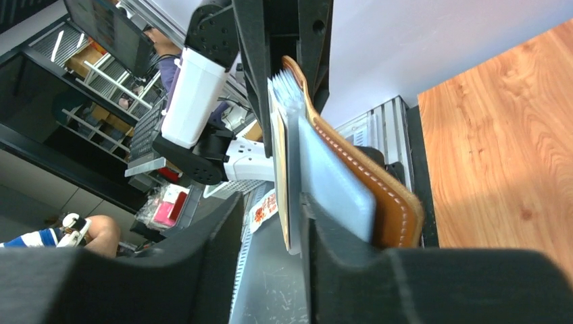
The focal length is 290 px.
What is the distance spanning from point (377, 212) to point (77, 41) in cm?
496.9

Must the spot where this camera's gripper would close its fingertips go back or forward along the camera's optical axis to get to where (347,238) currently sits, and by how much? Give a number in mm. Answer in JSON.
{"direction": "back", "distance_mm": 64}

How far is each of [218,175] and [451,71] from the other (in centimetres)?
54.6

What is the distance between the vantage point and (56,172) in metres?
3.386

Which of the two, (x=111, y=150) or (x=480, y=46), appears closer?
(x=480, y=46)

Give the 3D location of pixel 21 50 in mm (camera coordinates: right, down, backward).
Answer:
(-3278, -1366, -3599)

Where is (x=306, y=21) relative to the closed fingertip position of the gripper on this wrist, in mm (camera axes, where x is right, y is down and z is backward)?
(20, -109, -38)

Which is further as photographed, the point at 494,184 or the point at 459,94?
the point at 459,94

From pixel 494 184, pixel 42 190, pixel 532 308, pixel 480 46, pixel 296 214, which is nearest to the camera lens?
pixel 532 308

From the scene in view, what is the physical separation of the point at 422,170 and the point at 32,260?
1.944ft

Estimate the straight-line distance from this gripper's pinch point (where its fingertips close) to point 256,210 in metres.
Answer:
0.740

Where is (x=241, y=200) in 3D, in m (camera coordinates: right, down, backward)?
(-0.020, 0.019, -0.138)

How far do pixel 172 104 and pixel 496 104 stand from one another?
535 mm

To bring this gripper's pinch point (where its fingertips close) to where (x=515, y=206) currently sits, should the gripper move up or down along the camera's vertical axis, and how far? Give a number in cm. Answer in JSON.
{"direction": "down", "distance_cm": 4.4}

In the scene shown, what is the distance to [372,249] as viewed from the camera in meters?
0.076

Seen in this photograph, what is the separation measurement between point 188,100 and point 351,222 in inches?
13.74

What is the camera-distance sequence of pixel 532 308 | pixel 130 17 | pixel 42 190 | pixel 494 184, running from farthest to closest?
1. pixel 42 190
2. pixel 130 17
3. pixel 494 184
4. pixel 532 308

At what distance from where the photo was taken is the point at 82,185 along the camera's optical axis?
3.522 meters

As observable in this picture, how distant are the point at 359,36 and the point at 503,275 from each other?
0.662m

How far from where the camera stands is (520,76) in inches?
19.70

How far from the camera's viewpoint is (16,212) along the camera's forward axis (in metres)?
3.425

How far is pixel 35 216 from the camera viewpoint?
3.501 m

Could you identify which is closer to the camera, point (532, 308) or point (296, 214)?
point (532, 308)

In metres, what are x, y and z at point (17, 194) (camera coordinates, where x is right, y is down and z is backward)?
(-3.136, 0.406, -3.386)

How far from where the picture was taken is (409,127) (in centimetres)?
64.0

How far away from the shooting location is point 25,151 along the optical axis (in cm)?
327.0

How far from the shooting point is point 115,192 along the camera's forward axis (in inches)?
149.39
